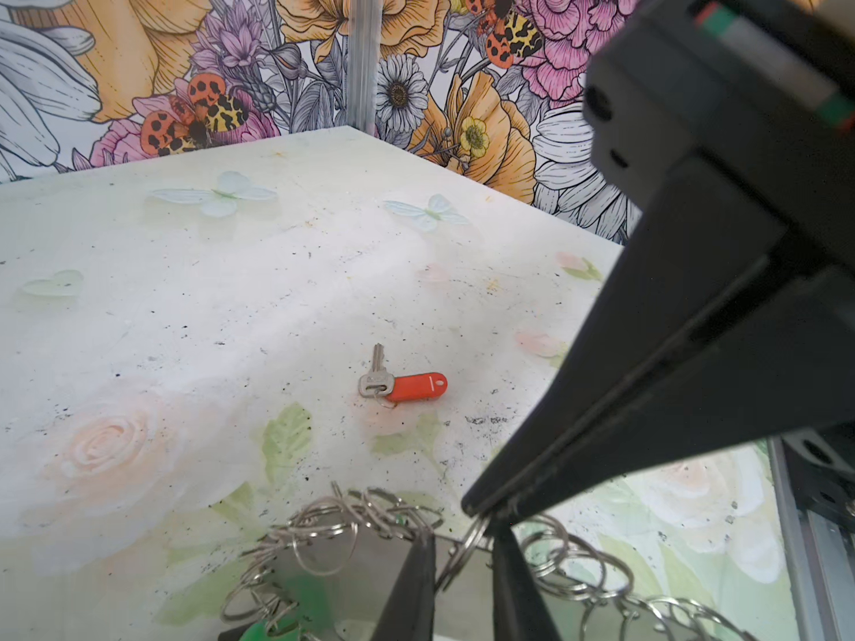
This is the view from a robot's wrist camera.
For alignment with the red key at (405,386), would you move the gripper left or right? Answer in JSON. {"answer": "left"}
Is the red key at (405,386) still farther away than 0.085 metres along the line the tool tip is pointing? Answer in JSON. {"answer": true}
